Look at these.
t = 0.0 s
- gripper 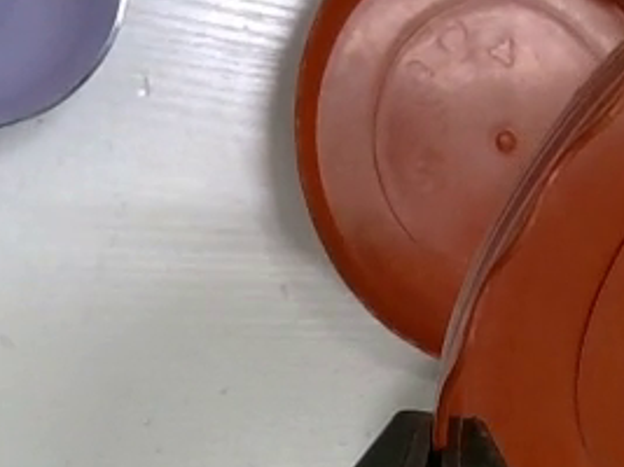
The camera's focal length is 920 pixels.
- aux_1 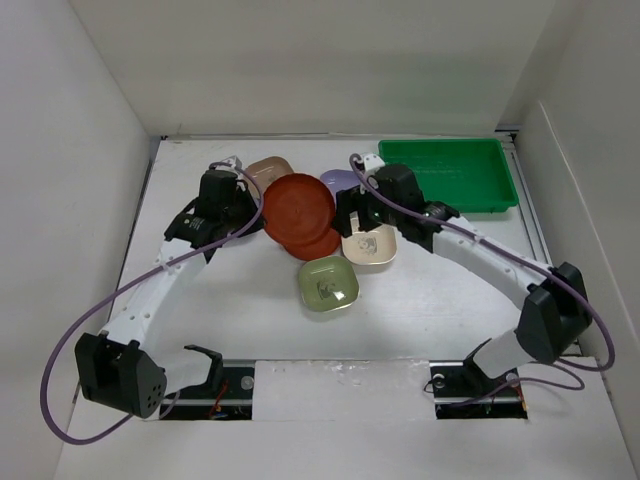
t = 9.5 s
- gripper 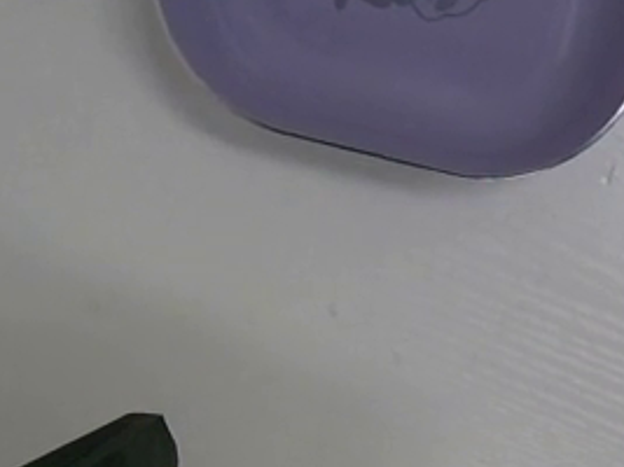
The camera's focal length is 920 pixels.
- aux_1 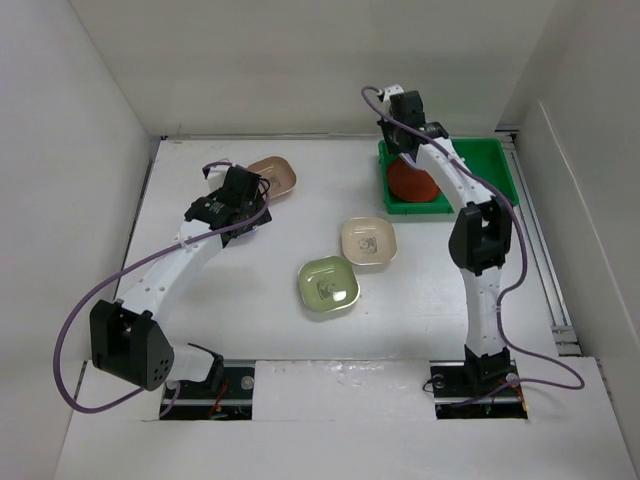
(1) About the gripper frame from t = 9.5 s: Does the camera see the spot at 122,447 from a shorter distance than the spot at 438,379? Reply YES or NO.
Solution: YES
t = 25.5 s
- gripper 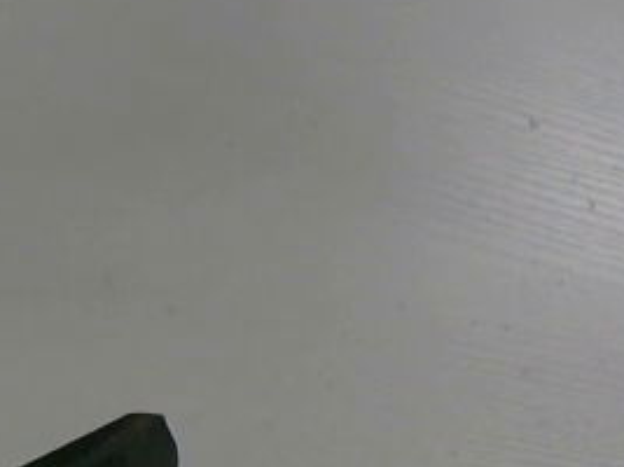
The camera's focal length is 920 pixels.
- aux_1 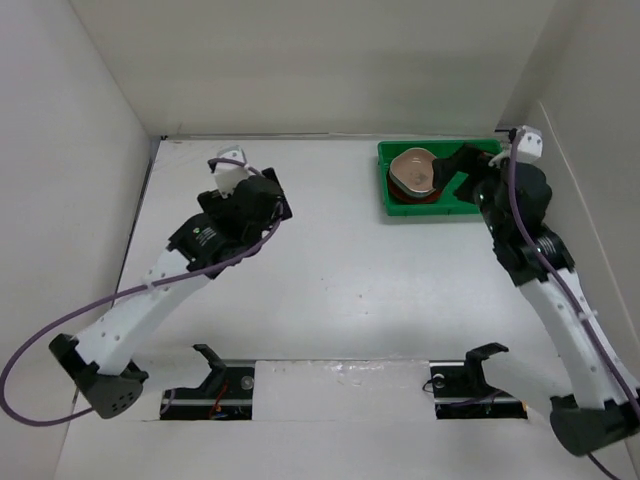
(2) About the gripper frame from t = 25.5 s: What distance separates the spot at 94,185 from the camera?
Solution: Along the camera's viewing axis, the spot at 94,185 is 37.6 centimeters out.
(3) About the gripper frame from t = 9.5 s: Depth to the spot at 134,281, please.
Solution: The distance between the lens and the spot at 134,281 is 30.8 centimeters.
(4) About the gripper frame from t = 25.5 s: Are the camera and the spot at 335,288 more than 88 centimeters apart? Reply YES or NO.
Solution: NO
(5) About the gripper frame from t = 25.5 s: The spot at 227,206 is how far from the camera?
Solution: The depth at the spot at 227,206 is 37.2 centimeters.
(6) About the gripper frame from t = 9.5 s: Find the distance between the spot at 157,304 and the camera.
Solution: The spot at 157,304 lies at roughly 30.8 centimeters from the camera.
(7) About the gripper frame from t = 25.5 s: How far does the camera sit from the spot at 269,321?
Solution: From the lens, the spot at 269,321 is about 36.5 centimeters away.
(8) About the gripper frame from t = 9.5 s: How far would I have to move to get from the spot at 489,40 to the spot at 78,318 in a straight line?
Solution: The vector from the spot at 489,40 to the spot at 78,318 has a length of 15.9 centimeters.
